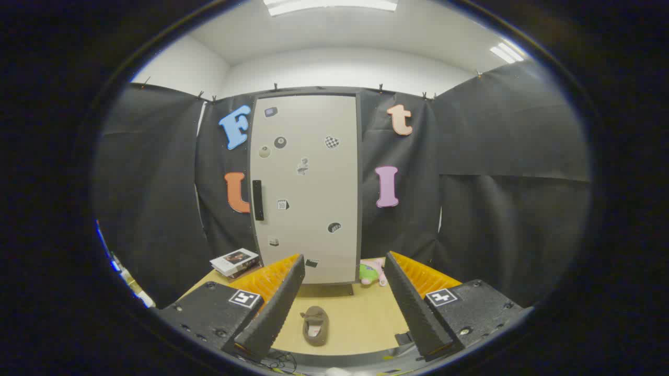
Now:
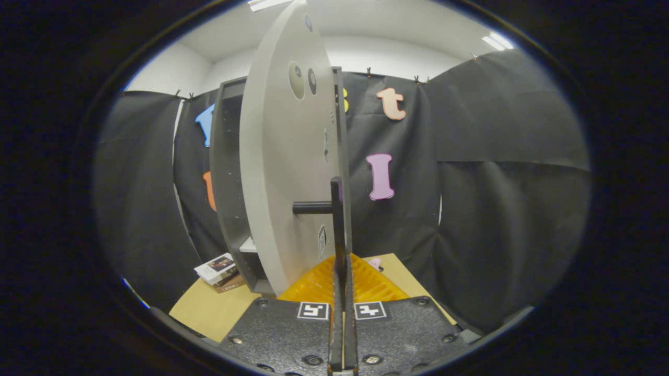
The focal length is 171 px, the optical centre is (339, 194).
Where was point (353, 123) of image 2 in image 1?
[365, 137]
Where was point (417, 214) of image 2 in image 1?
[419, 220]
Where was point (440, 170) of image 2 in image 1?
[441, 182]
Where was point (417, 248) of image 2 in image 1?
[418, 253]
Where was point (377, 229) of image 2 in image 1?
[382, 230]
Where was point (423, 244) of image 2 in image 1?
[422, 247]
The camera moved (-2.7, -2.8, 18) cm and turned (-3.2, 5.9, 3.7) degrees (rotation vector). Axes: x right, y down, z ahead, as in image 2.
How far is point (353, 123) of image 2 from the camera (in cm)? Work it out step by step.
Match in image 1: (365, 137)
Lens distortion: too large to triangulate
Depth by eye ≈ 77.9 cm
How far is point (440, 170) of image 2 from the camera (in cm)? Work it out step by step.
Match in image 1: (441, 182)
Lens distortion: too large to triangulate
Depth by eye ≈ 86.3 cm
